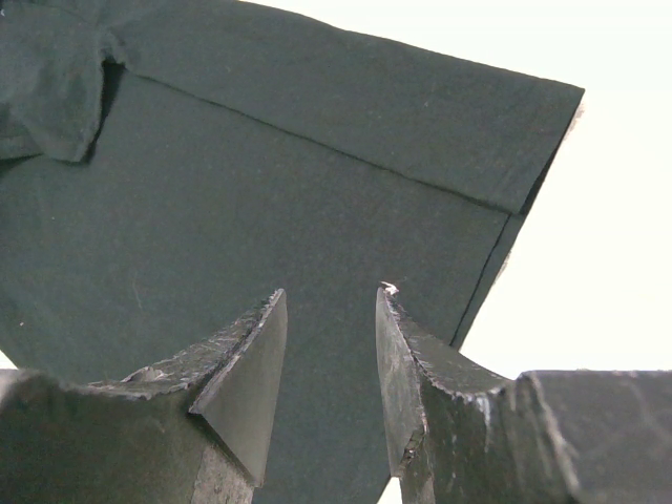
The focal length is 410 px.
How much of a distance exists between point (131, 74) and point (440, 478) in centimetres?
48.0

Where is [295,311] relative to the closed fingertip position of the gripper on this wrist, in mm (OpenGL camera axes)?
(-33, -30, -178)

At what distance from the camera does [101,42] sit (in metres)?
0.436

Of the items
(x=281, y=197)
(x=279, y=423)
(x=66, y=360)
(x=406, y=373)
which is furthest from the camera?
(x=66, y=360)

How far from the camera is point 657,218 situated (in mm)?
260

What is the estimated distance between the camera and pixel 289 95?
35.6cm

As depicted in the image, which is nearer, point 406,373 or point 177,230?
point 406,373

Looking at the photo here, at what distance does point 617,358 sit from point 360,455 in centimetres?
18.2

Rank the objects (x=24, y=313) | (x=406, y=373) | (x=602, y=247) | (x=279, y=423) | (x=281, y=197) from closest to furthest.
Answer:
(x=406, y=373), (x=602, y=247), (x=279, y=423), (x=281, y=197), (x=24, y=313)

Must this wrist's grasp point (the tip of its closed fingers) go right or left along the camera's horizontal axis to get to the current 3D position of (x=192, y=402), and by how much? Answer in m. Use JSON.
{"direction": "left", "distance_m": 0.018}

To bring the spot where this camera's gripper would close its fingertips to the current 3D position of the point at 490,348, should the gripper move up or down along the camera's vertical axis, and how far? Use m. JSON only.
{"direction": "down", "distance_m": 0.048}

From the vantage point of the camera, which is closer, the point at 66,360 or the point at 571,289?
the point at 571,289

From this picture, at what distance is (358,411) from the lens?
0.300 metres

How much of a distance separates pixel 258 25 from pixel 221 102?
0.080 m

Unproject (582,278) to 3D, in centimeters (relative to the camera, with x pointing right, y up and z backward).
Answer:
(15.5, -1.9, -26.8)

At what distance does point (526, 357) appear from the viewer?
27.1cm

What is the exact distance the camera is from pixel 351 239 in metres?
0.321

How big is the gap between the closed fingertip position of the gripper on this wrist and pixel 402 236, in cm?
16.9

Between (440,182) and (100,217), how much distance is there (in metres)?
0.330

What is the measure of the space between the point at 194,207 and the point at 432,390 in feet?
1.135

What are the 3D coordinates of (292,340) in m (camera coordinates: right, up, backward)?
(-0.041, -0.071, -0.324)

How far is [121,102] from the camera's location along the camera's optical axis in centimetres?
42.1

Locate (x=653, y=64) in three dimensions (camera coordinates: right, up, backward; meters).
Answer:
(0.207, 0.124, -0.273)

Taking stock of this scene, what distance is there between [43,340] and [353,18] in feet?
1.400

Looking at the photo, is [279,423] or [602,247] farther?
[279,423]

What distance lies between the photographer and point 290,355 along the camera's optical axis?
32.3cm

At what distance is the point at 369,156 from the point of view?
12.78 inches
